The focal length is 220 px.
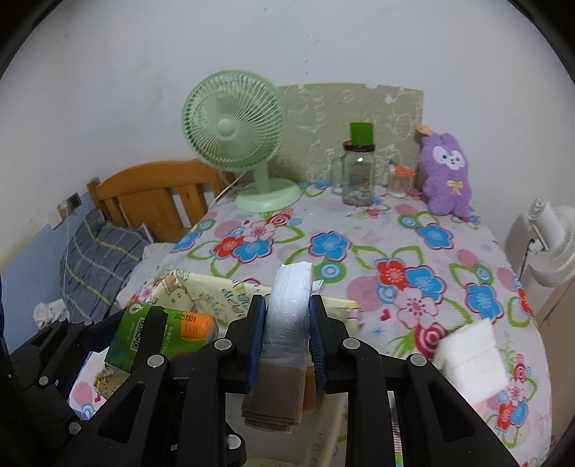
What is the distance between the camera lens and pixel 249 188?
575 mm

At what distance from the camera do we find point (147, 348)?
0.102 meters

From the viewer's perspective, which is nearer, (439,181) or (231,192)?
(439,181)

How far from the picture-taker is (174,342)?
0.349 feet

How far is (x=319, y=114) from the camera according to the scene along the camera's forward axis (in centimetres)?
50.0

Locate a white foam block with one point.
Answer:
[470, 359]

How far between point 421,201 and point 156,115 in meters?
0.872

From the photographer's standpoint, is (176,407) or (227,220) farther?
(227,220)

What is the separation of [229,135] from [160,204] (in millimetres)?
593

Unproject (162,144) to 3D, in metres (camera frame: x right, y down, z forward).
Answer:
(-0.440, -0.365, 0.647)

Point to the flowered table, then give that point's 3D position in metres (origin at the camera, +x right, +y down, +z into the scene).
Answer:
(413,258), at (0.214, 0.021, 0.327)

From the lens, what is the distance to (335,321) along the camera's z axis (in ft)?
0.321

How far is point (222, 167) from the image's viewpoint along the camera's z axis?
1.422 feet

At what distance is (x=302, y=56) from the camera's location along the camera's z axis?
15.87 inches

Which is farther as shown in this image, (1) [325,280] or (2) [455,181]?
(2) [455,181]

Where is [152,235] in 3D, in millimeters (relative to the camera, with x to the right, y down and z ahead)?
(-621, -51, 899)

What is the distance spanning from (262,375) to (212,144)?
40.8 cm

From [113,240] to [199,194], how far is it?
19.14 inches

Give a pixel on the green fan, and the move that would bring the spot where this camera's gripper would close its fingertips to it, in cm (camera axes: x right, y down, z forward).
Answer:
[233,140], offset (-9.7, -23.1, 23.9)

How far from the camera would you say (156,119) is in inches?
23.11
